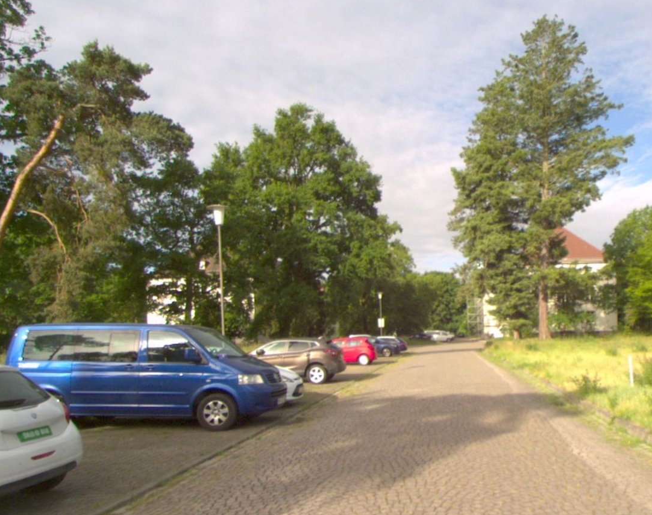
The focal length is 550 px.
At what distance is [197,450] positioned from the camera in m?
9.19

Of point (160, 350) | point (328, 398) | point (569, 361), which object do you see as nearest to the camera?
point (160, 350)

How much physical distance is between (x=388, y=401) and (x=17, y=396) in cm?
855

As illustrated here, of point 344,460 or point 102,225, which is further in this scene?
point 102,225

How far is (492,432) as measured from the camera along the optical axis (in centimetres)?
843

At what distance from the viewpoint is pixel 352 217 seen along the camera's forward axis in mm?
61055

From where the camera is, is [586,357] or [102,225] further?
[102,225]

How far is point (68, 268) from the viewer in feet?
121

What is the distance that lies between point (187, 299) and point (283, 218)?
30748mm

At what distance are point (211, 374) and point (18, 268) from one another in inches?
1533

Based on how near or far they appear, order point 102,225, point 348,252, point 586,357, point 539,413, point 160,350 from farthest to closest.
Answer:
1. point 348,252
2. point 102,225
3. point 586,357
4. point 160,350
5. point 539,413

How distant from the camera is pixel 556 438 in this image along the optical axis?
7726 mm

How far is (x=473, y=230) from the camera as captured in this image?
4902 cm

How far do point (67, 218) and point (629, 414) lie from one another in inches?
1475

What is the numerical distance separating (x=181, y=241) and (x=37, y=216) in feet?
37.5

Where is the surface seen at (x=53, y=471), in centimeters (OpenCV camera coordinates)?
(-259, 215, 597)

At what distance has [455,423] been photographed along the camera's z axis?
9.27 m

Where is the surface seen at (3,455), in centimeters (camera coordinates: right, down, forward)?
(-286, 186, 570)

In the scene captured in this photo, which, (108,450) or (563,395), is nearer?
(108,450)

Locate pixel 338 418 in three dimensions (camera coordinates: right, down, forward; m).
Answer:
(0.32, 3.33, 11.28)

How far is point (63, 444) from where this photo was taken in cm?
632

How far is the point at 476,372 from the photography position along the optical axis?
20694 millimetres

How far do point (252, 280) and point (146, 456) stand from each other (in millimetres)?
45330
